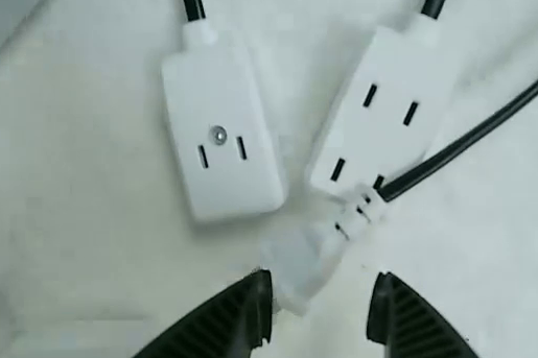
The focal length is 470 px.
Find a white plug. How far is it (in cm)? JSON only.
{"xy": [232, 168], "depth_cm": 14.5}
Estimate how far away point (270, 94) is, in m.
0.157
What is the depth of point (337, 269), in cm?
16.6
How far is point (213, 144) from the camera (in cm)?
14.4
